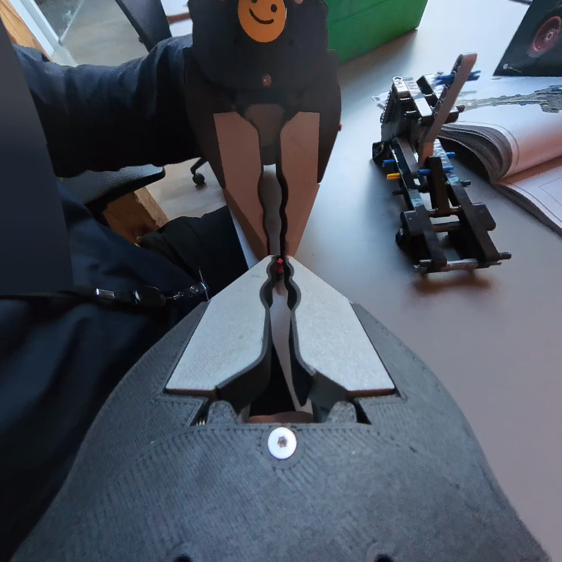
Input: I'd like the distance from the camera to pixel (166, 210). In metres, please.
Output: Estimated at 1.408 metres.
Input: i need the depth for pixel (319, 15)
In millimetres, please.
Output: Around 129 millimetres.
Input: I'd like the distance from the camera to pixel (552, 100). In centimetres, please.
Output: Close to 19.9 centimetres.
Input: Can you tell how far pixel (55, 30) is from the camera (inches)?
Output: About 142.2 inches from the camera.
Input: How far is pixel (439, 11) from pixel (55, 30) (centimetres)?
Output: Straight line: 594.8 centimetres.
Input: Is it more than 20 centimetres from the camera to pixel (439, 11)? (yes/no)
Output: yes
